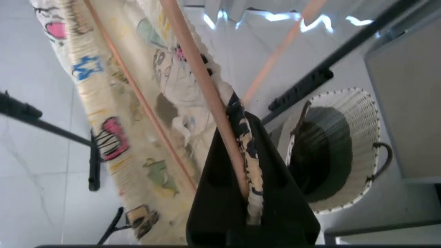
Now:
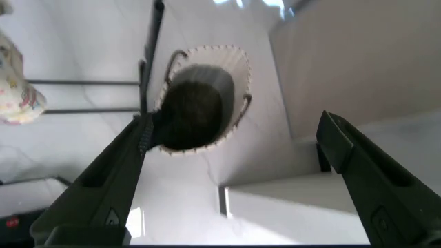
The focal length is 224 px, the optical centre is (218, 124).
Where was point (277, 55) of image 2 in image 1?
[377, 81]
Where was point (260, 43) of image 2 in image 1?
[357, 69]
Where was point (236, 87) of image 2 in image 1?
[353, 129]
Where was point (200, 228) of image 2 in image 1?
out of view
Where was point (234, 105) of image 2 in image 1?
[353, 153]
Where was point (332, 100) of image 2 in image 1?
out of view
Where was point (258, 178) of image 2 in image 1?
[366, 224]
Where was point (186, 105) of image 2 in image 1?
hidden
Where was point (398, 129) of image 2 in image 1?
out of view
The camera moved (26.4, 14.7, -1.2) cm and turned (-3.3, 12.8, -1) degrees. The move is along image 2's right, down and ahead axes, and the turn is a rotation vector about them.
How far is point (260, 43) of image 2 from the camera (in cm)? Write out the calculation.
In image 1: (357, 69)
Lens distortion: small
Without the rotation = (357, 69) rotated by (3.3, -12.8, 1) degrees = (298, 63)
Parallax in x = 298 − 260 = 38 px
Pixels from centre = 298 − 218 = 80 px
Depth = (focal length × move right − pixels from centre × move ahead) / parallax = (224 × 26.4 − 80 × (-1.2)) / 38 = (5913.6 − (-96)) / 38 = 6009.6 / 38 = 158.1 cm
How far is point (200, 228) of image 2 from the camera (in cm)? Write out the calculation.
In image 1: out of view, so can't triangulate
Depth by eye ≈ 118.3 cm
